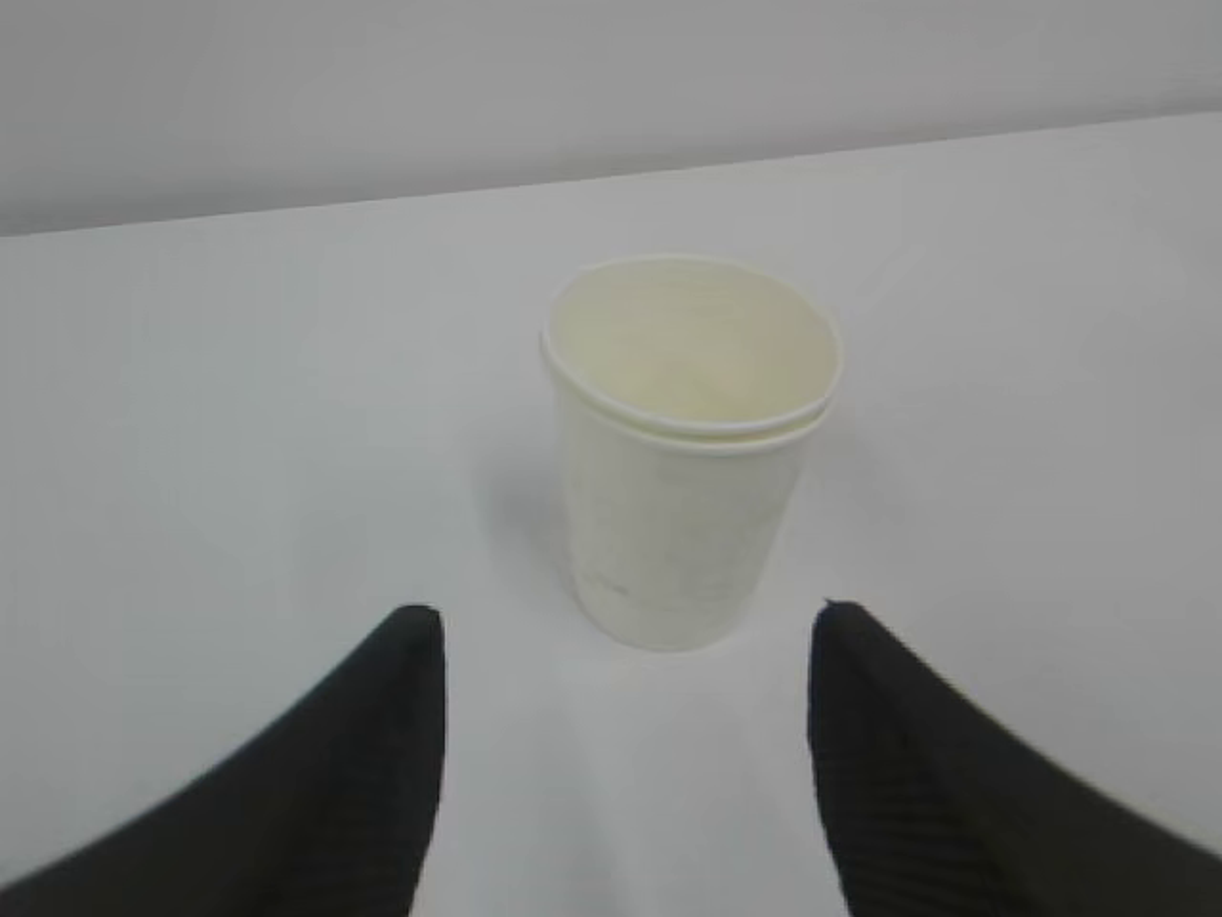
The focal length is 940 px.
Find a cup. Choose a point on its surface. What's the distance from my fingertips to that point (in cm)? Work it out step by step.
Where the fingertips would meet: at (628, 674), depth: about 12.0 cm
Cup: at (694, 367), depth: about 24.8 cm
Ahead = object depth - fingertip depth = 24.8 - 12.0 = 12.8 cm
Right of the fingertips: about 2.0 cm
Down from the fingertips: about -4.7 cm
Distance = sqrt(ahead^2 + right^2 + down^2) = sqrt(12.8^2 + 2.0^2 + (-4.7)^2) = 13.8 cm
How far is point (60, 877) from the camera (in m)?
0.065
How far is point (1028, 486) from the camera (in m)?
0.313
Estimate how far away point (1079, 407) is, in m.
0.346
